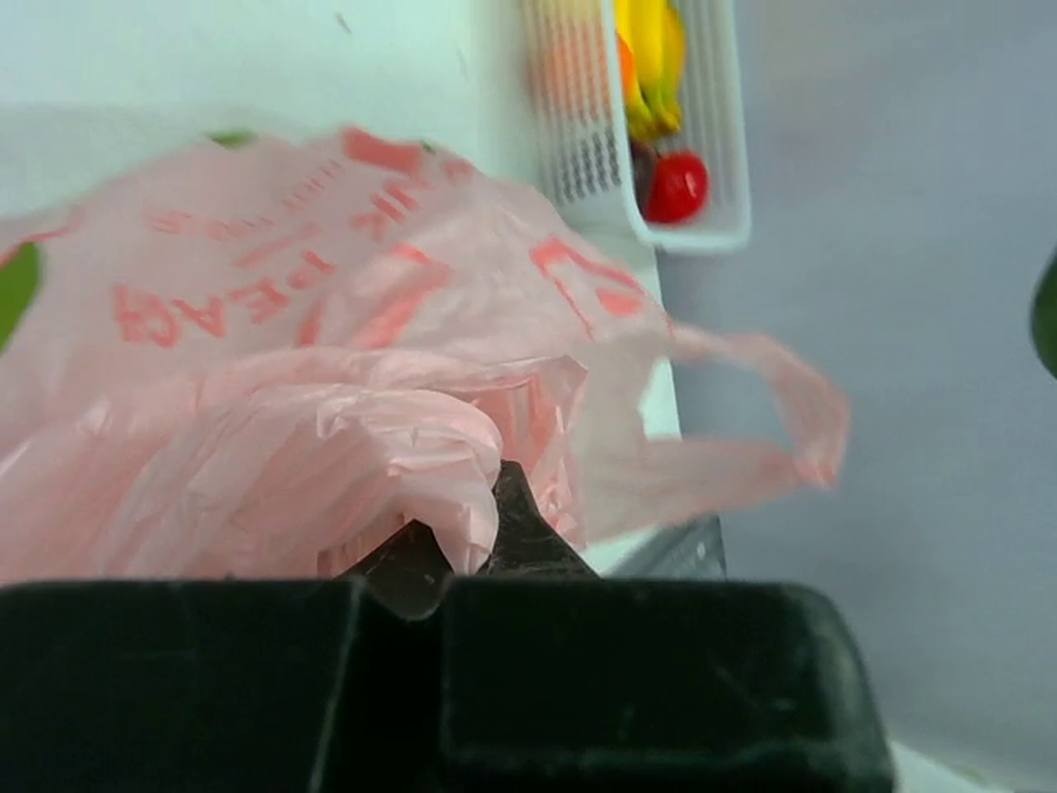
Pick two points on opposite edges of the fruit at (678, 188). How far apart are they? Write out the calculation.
True size ~ 5.6 cm
Opposite edges: (655, 182), (707, 197)
Size in pixels = sqrt((707 - 655)**2 + (197 - 182)**2) = 54 px
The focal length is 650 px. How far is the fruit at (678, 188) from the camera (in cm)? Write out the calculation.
Distance = focal length * true size / size in pixels = 650 * 5.6 / 54 = 67.4 cm
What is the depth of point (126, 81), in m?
0.316
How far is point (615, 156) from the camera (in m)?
0.499
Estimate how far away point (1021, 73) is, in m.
0.546
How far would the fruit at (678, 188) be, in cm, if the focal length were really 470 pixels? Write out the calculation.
Distance = focal length * true size / size in pixels = 470 * 5.6 / 54 = 48.7 cm
